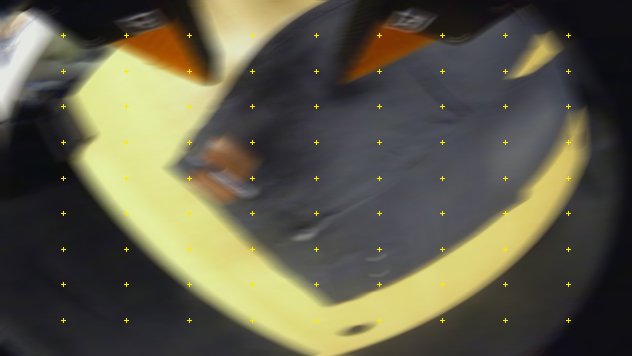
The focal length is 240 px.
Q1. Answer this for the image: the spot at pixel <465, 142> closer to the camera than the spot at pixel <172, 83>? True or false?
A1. false

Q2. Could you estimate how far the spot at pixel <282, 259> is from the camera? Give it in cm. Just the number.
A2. 26.3

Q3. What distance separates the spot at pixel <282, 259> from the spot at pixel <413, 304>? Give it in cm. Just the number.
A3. 30.7

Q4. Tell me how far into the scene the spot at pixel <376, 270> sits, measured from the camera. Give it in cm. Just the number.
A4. 28.8

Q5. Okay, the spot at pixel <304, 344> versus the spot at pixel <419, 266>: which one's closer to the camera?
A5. spot at pixel <419, 266>

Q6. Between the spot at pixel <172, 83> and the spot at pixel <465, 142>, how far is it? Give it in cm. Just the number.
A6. 32.6

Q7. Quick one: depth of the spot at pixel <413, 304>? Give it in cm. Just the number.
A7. 35.9

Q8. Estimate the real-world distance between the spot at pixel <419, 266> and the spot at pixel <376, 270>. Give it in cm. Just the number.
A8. 7.7

